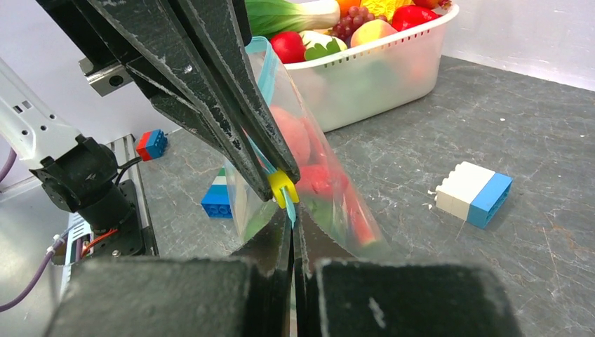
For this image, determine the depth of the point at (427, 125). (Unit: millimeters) Approximately 512 mm.
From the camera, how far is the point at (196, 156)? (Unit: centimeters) It's about 59.8 cm away.
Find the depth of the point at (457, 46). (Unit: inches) It's about 26.8 in away.
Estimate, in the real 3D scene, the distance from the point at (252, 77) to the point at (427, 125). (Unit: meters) Roughly 0.473 m in a straight line.
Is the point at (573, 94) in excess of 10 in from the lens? yep
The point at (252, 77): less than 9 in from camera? yep
